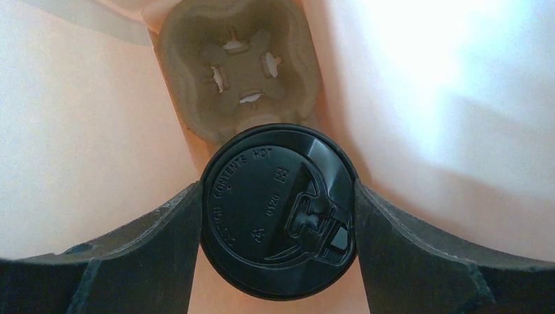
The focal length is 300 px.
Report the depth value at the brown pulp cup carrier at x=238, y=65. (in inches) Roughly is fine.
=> 8
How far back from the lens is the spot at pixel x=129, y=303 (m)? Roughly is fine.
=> 0.07
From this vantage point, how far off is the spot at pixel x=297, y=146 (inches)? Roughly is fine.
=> 6
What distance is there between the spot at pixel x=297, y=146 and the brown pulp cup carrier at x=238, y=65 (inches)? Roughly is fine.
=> 3
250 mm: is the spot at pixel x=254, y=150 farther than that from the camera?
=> no
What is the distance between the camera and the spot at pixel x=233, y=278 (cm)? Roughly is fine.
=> 15
